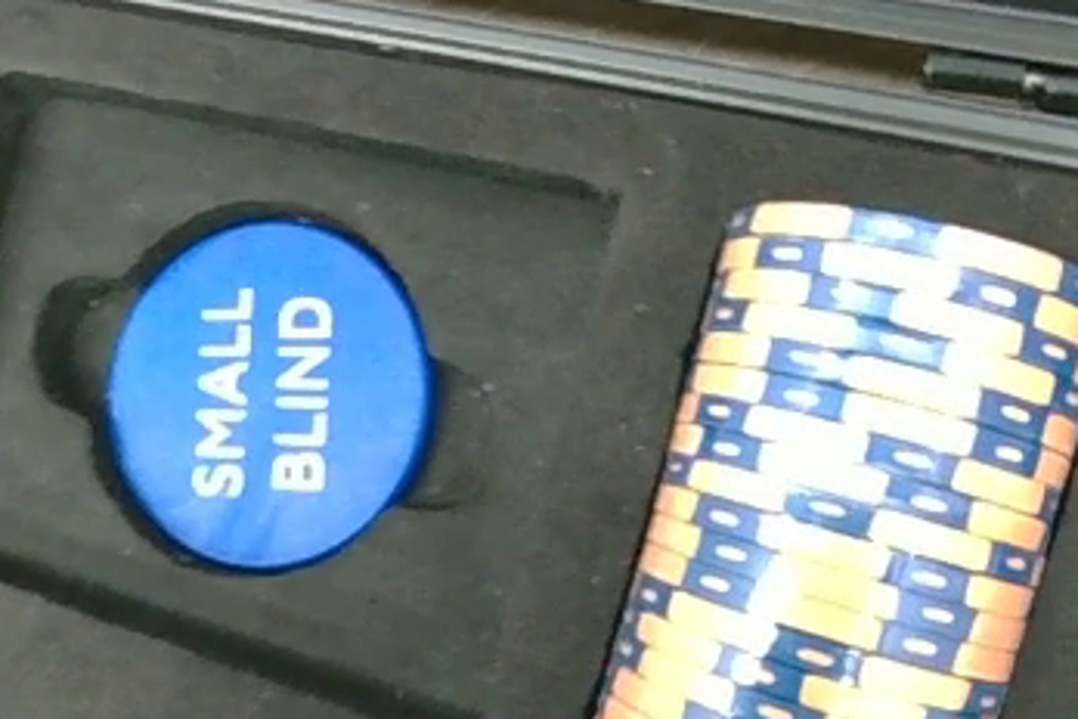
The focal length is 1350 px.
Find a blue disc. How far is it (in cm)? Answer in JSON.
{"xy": [267, 361], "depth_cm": 18.7}
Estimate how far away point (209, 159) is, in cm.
18.5
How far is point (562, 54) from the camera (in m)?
0.155
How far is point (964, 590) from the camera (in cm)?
12.8
